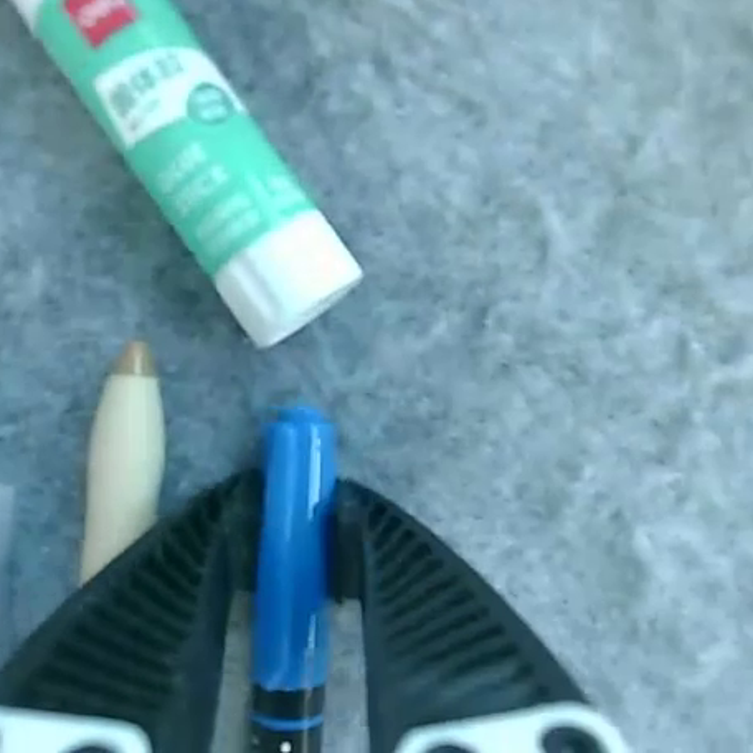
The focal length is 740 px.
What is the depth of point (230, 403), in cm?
12.3
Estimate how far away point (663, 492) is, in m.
0.132
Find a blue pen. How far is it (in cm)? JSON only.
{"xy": [296, 458], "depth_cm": 11.3}
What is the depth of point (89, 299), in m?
0.121
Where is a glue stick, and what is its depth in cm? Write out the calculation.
Location: (180, 149)
Edges: (124, 157), (228, 83)
Apparent span = √((228 - 124)² + (157 - 83)²) = 128 px
Real span ≈ 2.0 cm
Distance from the camera = focal length × real span / apparent span = 740 × 2.0 / 128 = 11.6 cm
